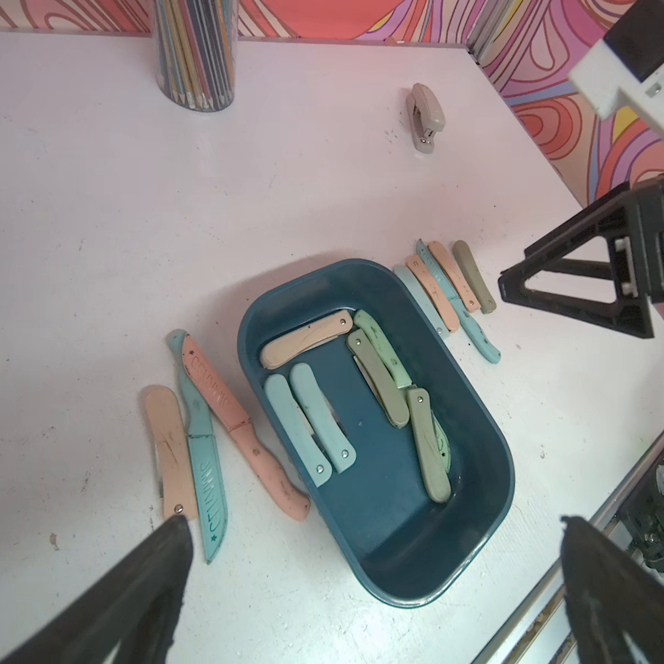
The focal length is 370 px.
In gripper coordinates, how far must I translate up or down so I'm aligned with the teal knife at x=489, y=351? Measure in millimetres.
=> down: 129 millimetres
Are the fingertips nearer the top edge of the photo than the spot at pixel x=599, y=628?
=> yes
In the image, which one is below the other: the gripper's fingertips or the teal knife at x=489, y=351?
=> the gripper's fingertips
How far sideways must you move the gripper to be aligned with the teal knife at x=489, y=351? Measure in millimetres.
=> right: 137 millimetres
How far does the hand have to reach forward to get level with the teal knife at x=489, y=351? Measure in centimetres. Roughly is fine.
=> 31 centimetres
